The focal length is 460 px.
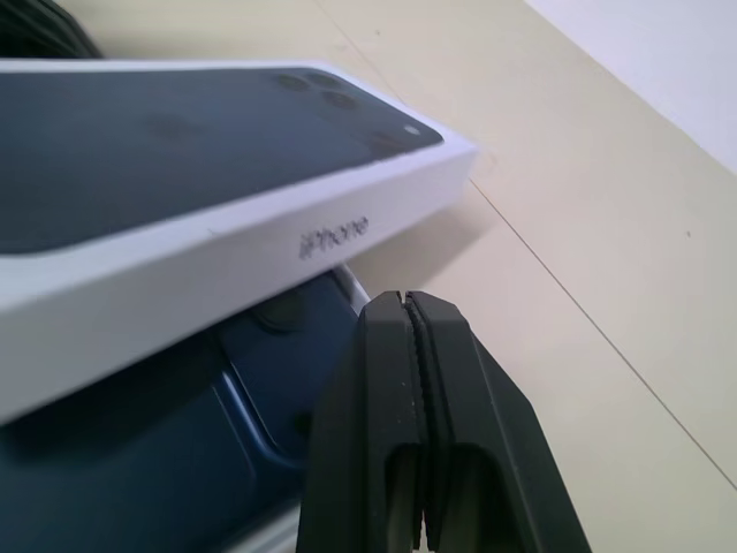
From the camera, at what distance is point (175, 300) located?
9.1 centimetres

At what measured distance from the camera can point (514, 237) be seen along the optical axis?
0.212 metres

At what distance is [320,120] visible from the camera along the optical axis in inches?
5.76

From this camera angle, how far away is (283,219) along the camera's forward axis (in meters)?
0.100

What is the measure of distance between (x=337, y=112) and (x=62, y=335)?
4.42 inches

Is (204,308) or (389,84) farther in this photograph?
(389,84)

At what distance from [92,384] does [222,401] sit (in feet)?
0.089

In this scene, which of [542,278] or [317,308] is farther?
[542,278]

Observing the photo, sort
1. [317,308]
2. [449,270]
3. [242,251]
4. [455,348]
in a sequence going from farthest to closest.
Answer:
[449,270], [317,308], [242,251], [455,348]

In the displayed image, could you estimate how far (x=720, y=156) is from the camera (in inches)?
15.64

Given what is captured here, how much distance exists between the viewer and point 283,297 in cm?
12.3

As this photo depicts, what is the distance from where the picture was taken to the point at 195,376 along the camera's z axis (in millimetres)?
104

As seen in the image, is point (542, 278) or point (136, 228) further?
point (542, 278)

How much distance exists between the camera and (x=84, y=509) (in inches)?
3.35

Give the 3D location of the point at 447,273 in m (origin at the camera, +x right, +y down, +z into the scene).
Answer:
(0.034, -0.001, 0.180)

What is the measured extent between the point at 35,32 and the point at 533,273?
218 millimetres

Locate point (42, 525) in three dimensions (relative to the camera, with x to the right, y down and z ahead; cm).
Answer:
(-5.9, 4.6, 8.3)

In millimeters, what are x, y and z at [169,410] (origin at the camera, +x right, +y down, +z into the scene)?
(-42, 29, 98)

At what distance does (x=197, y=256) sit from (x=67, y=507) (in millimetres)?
53

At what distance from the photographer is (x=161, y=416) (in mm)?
97

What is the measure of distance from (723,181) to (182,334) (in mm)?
435

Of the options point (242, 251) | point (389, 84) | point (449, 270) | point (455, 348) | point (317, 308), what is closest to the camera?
point (455, 348)

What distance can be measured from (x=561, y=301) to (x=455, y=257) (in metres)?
0.050
